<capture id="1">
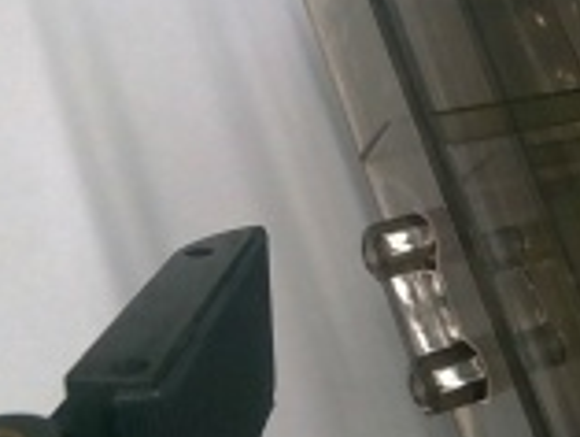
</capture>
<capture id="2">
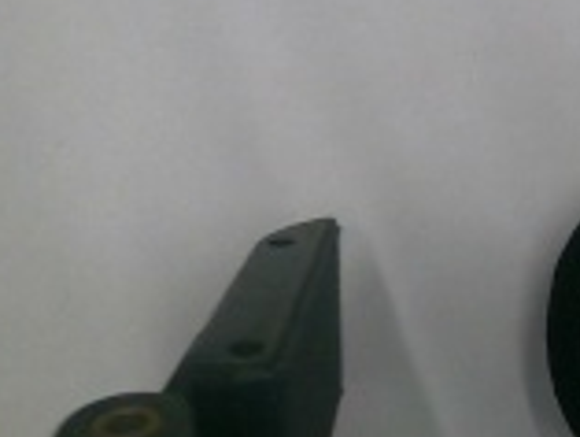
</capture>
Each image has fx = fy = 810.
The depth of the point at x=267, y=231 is 0.11 m.
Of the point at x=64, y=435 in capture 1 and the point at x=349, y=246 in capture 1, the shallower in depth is the point at x=64, y=435 in capture 1.
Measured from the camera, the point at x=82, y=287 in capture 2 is 0.11 m away.
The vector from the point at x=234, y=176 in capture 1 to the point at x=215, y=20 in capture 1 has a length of 0.05 m.
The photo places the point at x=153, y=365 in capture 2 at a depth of 0.11 m.
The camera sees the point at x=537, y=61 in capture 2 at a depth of 0.11 m.
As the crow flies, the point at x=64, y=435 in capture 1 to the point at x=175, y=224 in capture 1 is 0.16 m.
